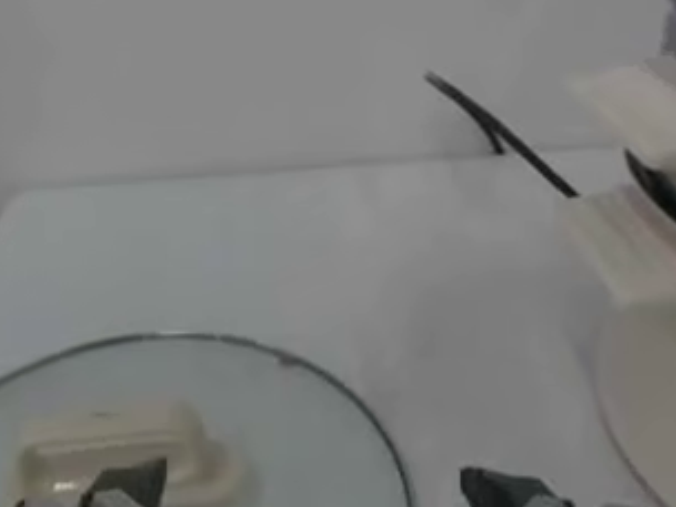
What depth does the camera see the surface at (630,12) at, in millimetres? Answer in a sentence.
It's 653mm away.

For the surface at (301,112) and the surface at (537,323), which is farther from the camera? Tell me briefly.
Farther: the surface at (301,112)

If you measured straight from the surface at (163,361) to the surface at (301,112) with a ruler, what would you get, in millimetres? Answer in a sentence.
It comes to 295mm.

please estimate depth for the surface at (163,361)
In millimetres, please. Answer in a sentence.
That's 451mm.

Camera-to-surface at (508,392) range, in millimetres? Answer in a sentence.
It's roughly 440mm from the lens.

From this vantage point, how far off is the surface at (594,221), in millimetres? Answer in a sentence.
Its depth is about 348mm.

